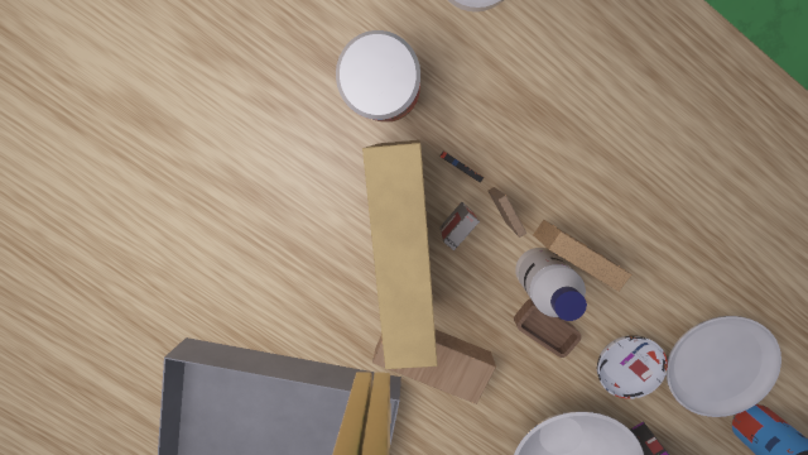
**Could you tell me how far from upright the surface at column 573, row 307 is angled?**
around 90 degrees

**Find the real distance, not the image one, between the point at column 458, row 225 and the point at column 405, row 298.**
around 10.4 centimeters

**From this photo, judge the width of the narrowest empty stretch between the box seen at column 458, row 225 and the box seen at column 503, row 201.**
around 2.7 centimeters

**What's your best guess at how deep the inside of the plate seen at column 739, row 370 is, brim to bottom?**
around 1.0 centimeters

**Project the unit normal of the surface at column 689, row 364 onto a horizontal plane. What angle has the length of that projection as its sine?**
around 0 degrees

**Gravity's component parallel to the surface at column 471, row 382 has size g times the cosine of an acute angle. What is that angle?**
around 90 degrees

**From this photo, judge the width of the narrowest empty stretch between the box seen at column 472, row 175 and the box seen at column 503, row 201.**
around 1.5 centimeters

